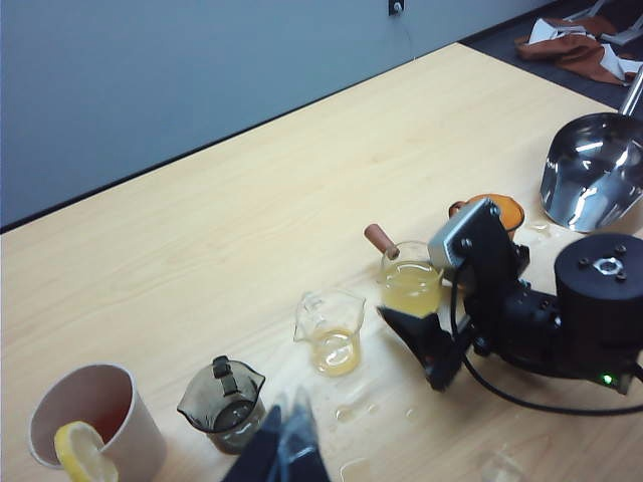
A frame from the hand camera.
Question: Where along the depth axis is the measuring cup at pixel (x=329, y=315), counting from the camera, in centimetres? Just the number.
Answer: 47.1

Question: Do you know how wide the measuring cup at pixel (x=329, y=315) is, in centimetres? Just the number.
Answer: 6.5

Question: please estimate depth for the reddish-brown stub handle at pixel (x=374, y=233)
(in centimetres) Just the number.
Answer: 48.5

